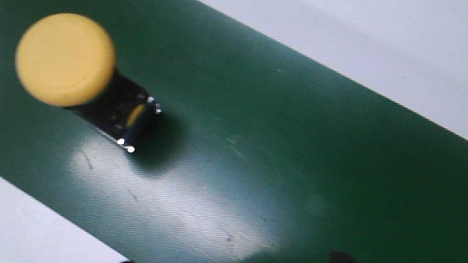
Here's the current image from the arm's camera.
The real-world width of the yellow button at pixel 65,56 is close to 3.3cm.
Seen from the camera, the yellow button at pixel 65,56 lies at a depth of 13.8cm.
